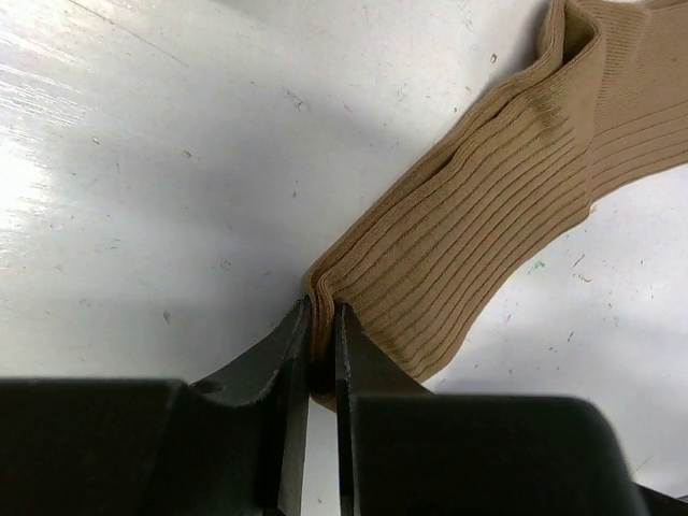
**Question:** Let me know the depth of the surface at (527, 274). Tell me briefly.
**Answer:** Approximately 20.5 centimetres.

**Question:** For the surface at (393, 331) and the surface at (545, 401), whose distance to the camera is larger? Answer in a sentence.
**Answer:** The surface at (393, 331) is the more distant one.

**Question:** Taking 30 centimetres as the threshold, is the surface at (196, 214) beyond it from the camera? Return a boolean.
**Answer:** false

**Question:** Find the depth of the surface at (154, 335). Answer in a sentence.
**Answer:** That's 13.3 centimetres.

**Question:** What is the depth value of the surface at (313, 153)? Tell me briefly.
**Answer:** 13.3 centimetres from the camera.

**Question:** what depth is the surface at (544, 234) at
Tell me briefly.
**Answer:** 19.0 centimetres or so.

